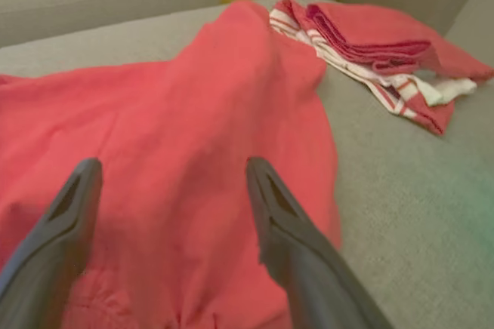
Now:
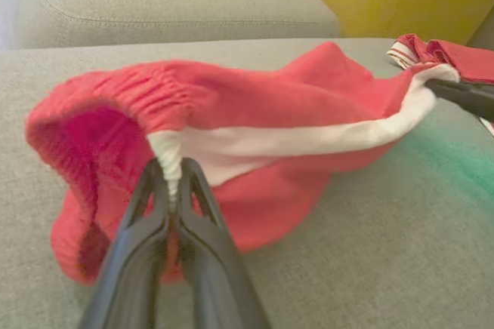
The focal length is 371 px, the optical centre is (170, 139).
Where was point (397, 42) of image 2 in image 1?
[275, 9]
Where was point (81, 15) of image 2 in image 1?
out of view
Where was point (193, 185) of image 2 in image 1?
on the gripper
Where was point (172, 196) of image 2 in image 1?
moved
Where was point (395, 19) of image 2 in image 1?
out of view
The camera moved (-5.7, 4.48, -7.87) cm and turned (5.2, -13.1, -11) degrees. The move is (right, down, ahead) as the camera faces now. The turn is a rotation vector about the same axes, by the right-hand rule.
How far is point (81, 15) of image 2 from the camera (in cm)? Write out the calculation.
Match in image 1: out of view, so can't triangulate
Depth ≈ 49.6 cm
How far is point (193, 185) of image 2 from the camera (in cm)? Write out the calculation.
Match in image 1: it moves with the camera, so can't triangulate
Depth ≈ 9.6 cm
